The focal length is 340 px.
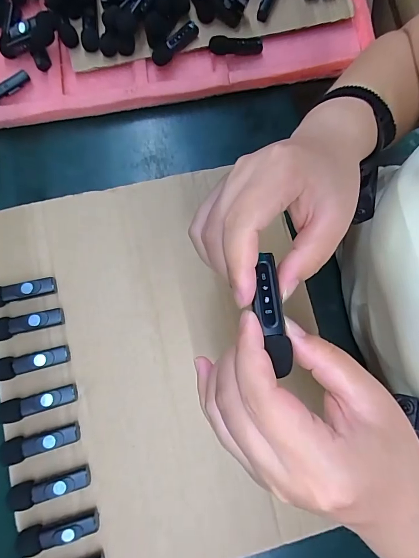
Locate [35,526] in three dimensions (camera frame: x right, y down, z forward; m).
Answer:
(-0.144, 0.202, 0.291)

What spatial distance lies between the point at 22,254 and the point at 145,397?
17.7 cm

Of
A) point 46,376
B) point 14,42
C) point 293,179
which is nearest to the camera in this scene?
point 293,179

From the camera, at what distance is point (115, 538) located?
0.299 m

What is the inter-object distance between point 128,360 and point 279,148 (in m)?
0.235

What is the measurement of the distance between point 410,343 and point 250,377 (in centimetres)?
16.2

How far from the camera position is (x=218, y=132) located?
40.0cm

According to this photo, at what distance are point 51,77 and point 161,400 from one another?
0.368 metres

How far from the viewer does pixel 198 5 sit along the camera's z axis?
36.6 cm

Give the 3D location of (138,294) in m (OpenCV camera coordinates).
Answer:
(-0.070, 0.014, 0.332)

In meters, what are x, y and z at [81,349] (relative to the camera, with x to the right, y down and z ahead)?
(-0.119, 0.064, 0.317)

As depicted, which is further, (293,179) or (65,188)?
(65,188)

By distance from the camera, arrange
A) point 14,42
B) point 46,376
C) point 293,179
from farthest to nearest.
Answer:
1. point 14,42
2. point 46,376
3. point 293,179

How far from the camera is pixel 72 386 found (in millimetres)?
306

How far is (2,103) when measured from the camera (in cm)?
35.9

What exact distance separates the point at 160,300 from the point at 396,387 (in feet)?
0.725

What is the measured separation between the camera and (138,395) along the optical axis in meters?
0.317

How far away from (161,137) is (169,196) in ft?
0.327

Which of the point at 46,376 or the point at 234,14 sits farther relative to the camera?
the point at 234,14

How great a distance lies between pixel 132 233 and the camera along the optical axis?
1.101 feet

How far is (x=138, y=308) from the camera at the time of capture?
1.086 ft

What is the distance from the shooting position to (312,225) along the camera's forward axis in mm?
190
